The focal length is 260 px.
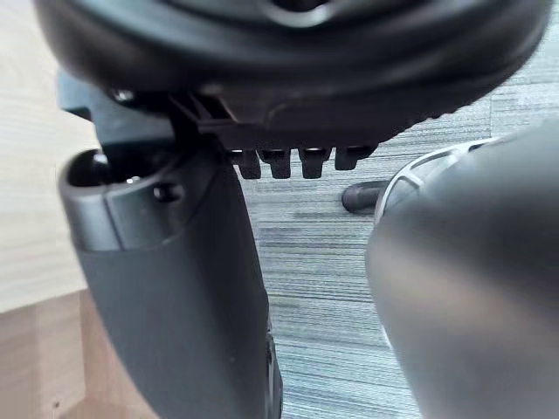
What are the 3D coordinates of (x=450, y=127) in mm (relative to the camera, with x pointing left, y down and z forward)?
(-334, -175, 537)

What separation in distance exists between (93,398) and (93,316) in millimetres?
221

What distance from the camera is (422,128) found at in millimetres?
550

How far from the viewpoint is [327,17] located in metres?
0.040

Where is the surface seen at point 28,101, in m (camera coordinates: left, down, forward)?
(0.263, -0.115, 0.264)

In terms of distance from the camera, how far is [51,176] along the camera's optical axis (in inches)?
11.32

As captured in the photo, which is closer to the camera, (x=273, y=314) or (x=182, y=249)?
(x=182, y=249)

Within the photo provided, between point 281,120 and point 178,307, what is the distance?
0.050 metres

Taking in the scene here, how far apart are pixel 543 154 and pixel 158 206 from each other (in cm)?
15.4

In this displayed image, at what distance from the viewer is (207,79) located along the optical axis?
0.048m

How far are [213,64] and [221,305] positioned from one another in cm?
5.4

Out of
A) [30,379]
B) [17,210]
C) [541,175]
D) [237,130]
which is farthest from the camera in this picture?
[30,379]

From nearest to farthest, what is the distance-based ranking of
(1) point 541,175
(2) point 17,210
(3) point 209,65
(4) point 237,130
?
(3) point 209,65 < (4) point 237,130 < (1) point 541,175 < (2) point 17,210

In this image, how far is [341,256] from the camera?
600 millimetres

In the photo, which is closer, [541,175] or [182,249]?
[182,249]

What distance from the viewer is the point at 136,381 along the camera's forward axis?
70 mm

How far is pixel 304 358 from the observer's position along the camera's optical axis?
630 millimetres

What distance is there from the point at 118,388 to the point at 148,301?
32.89 inches

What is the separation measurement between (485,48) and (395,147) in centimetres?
56.7

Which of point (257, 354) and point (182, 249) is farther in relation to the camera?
point (257, 354)

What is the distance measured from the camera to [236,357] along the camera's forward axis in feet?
0.243

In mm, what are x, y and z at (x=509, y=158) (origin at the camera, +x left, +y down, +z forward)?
(-101, -25, 119)

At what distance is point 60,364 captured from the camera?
63.8 centimetres
